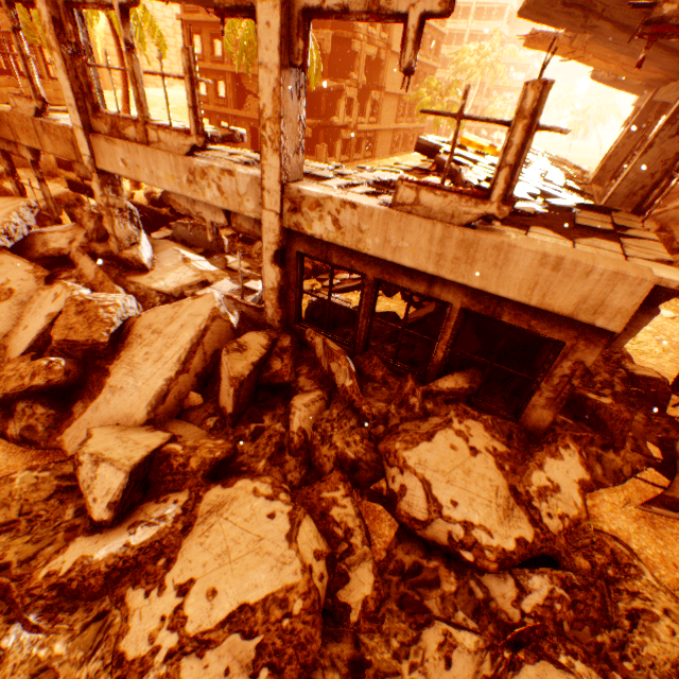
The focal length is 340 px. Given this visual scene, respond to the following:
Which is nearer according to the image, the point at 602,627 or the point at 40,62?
the point at 602,627

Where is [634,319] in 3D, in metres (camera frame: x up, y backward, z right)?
(0.24, -4.14, 3.61)

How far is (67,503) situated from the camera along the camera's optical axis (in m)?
4.71

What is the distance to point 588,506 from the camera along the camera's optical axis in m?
4.78

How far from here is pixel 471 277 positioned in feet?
14.6

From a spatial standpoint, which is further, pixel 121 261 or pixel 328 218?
pixel 121 261

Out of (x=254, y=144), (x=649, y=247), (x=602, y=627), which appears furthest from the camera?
(x=254, y=144)

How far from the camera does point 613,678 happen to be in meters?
3.12

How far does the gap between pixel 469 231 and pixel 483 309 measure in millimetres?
1102

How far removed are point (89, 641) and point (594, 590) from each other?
493cm

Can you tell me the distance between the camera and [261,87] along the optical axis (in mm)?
4590

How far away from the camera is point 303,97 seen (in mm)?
4887

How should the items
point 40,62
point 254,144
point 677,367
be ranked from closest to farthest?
point 677,367 → point 40,62 → point 254,144

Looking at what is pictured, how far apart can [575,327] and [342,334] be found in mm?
3847

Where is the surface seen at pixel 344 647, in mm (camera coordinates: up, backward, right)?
(-2791, -3074, 43)

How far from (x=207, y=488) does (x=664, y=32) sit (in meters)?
6.29

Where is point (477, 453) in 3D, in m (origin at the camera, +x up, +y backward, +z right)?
(-1.56, -4.63, 1.89)

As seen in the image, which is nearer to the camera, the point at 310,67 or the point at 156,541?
the point at 156,541

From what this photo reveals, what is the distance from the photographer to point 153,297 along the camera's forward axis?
8.11m

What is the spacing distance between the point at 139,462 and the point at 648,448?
25.6ft

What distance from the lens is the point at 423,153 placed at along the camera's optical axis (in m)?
9.20

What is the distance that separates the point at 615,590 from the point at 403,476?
251cm

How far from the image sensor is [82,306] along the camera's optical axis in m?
6.36
